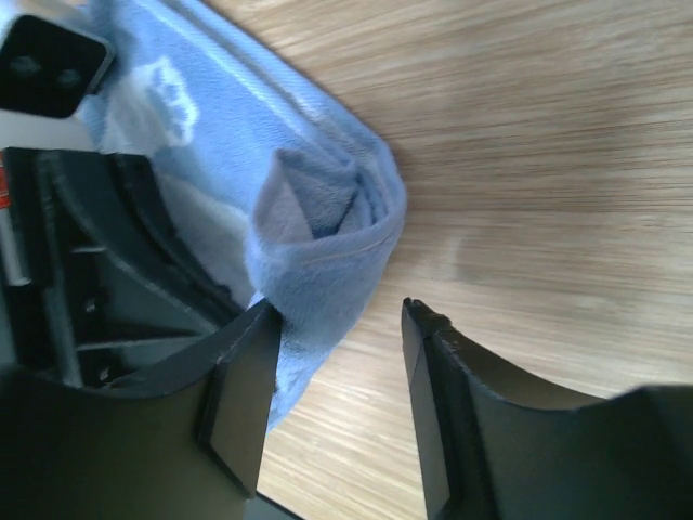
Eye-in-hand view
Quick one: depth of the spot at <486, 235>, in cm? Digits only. 14.4
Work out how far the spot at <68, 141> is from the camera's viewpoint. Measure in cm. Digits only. 20.7
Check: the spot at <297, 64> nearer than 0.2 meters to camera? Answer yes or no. Yes.
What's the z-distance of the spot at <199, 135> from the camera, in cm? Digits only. 18.2
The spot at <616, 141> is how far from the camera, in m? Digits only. 0.111
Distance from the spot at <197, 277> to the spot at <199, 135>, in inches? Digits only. 2.4
